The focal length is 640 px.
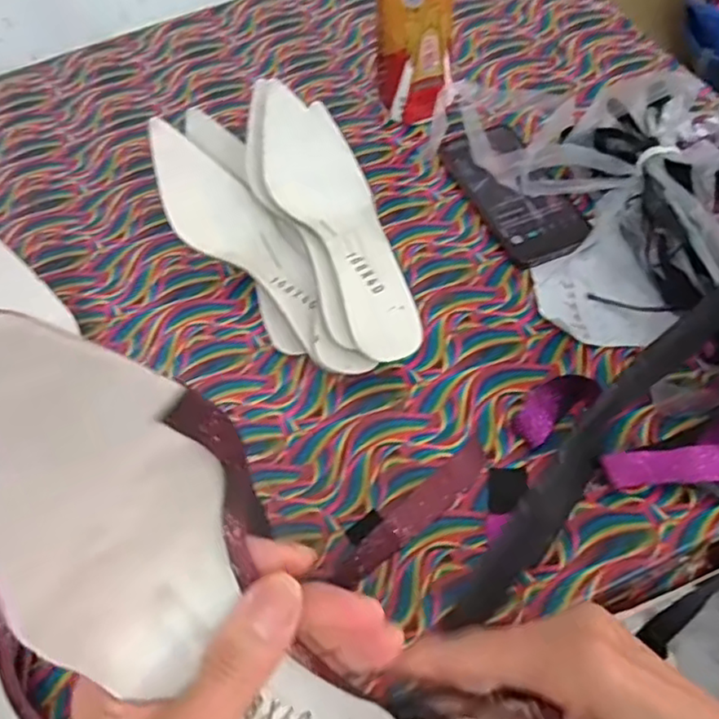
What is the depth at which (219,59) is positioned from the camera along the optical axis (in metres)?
0.736

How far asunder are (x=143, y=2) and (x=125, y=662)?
0.826m

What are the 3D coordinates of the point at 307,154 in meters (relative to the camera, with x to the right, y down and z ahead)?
(-0.044, -0.173, 0.541)

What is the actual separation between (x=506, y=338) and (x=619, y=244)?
0.131 meters

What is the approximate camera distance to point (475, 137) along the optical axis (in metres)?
0.613

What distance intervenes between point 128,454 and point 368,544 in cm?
27.8

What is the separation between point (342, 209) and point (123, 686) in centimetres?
40.3

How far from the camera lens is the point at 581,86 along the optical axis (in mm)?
669

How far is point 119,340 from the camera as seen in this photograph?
52.9cm

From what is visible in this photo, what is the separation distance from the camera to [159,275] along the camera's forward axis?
566 millimetres

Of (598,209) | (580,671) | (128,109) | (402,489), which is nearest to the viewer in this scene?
(580,671)

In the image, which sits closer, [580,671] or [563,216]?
[580,671]

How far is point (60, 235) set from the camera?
1.980ft

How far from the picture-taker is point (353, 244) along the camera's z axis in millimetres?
514

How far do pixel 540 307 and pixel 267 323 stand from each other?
0.220 m

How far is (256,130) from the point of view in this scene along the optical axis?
1.782ft

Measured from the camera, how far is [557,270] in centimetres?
53.5

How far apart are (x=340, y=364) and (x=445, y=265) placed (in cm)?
14.3

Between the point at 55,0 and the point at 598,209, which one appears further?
the point at 55,0

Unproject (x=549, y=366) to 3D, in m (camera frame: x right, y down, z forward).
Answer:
(0.144, 0.005, 0.486)

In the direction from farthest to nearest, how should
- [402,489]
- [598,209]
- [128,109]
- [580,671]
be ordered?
1. [128,109]
2. [598,209]
3. [402,489]
4. [580,671]

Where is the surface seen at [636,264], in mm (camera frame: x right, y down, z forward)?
(226, -78, 524)

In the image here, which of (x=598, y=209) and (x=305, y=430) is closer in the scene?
(x=305, y=430)
